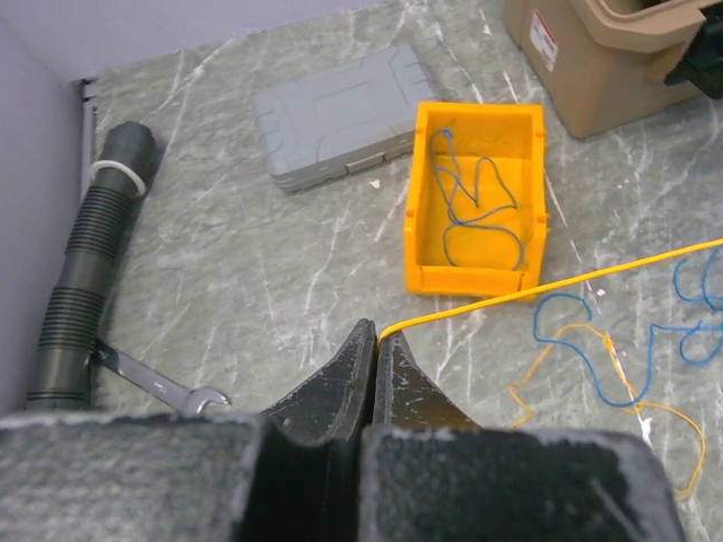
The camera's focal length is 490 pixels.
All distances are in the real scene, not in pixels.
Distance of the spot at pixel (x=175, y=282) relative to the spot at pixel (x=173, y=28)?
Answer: I get 33.8cm.
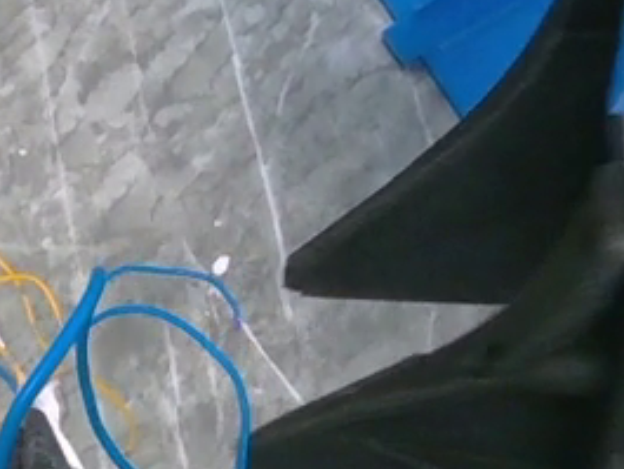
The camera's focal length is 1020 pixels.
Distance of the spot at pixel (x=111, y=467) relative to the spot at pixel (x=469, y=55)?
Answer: I get 20.4cm.
